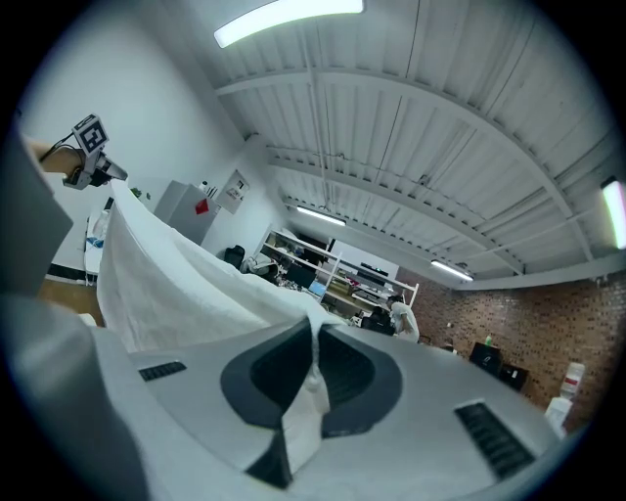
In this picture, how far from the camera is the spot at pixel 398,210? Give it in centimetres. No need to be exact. I'd say 230 cm.
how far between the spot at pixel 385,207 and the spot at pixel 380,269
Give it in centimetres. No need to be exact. Estimated: 297 cm.
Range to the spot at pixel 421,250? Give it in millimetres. Depth: 3030 mm.
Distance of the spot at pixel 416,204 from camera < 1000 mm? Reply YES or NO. NO
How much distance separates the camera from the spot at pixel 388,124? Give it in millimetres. Roughly 1097 mm from the viewpoint.
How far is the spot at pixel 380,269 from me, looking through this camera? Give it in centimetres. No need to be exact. Approximately 481 cm.
